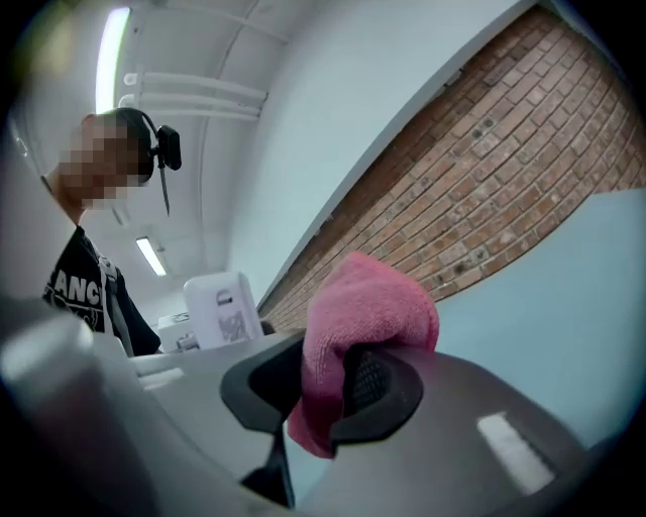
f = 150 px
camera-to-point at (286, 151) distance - 90.9 cm.
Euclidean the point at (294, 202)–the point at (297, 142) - 38.2 cm.
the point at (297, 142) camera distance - 81.5 cm.
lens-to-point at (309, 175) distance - 78.6 cm.
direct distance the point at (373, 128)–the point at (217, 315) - 71.4 cm.
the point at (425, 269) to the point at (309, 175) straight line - 74.8 cm.
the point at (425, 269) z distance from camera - 57.3 cm.
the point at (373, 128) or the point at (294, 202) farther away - The point at (294, 202).
